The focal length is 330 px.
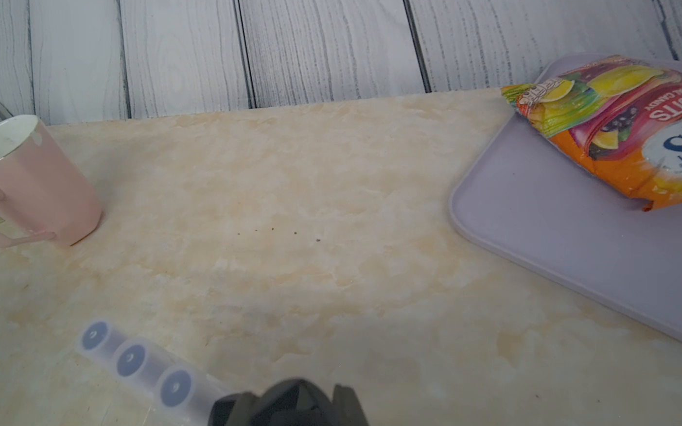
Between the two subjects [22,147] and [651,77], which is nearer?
[22,147]

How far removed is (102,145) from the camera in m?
0.412

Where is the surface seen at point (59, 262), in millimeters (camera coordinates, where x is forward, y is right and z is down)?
(287, -284, 46)

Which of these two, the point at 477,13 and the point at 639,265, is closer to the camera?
the point at 639,265

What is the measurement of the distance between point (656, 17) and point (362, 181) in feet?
0.960

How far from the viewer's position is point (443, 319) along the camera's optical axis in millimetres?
224

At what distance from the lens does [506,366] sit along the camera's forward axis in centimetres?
20.5

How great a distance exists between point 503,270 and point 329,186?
0.486ft

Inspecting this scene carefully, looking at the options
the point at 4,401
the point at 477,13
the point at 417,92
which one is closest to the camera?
the point at 4,401

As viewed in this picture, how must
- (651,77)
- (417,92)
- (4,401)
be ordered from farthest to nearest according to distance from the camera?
(417,92) > (651,77) > (4,401)

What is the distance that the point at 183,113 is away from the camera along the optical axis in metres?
0.455

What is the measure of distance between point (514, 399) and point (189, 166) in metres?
0.344

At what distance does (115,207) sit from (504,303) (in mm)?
368

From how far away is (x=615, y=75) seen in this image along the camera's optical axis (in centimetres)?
29.5

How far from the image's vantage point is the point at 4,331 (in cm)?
24.6

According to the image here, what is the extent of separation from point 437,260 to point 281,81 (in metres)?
0.290

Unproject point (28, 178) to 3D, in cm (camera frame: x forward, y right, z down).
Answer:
(23.6, -26.4, -2.8)

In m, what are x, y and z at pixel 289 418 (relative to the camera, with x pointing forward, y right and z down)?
(0.073, -0.012, 0.043)

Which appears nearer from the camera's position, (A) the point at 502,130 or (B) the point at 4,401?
(B) the point at 4,401

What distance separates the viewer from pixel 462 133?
0.335 metres

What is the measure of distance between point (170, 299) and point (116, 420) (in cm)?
8.2

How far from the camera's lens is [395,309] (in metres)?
0.231

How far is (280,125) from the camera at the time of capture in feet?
1.261
